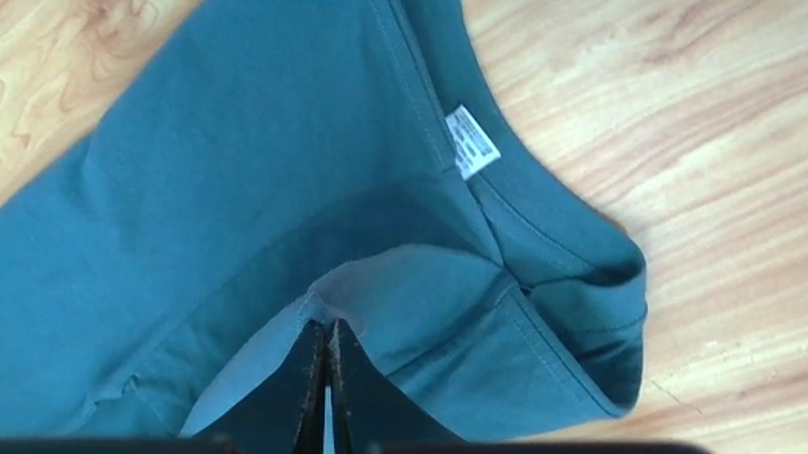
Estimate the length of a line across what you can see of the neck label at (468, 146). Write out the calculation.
Physical span ≈ 2.6 cm
Edges: (448, 116), (483, 168)
Span in the image = √((483 - 448)² + (168 - 116)²) = 63 px
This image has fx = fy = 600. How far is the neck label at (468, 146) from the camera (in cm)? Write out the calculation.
Depth = focal length × physical span / span in the image = 600 × 2.6 / 63 = 24.8 cm
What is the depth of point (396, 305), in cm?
24.0
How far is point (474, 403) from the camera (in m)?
0.27
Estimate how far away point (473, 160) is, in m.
0.25
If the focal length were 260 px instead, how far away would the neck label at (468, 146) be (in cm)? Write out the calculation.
Depth = focal length × physical span / span in the image = 260 × 2.6 / 63 = 10.7 cm
